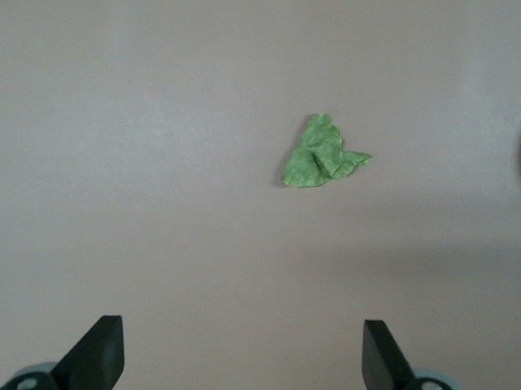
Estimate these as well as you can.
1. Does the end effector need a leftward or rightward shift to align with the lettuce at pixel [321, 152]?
right
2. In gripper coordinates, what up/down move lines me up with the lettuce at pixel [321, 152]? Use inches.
up: 2.8
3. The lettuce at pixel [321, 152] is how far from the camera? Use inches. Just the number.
22.7
